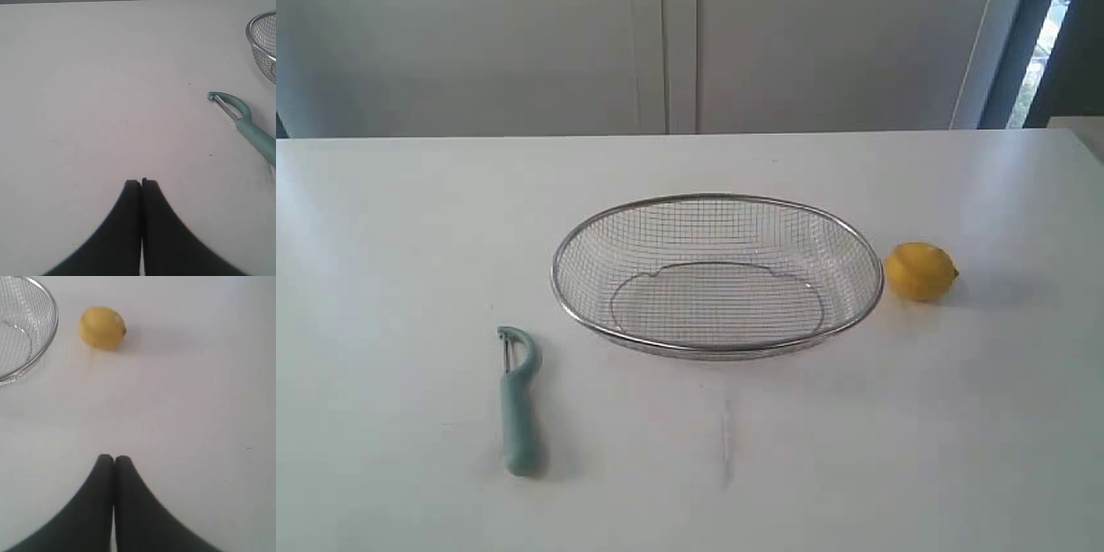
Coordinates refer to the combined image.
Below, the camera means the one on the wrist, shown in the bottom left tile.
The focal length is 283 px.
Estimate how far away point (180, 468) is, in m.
0.320
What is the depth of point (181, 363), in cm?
39.1
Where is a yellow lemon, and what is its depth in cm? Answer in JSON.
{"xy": [101, 328], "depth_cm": 37.9}
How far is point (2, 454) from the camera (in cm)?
33.5
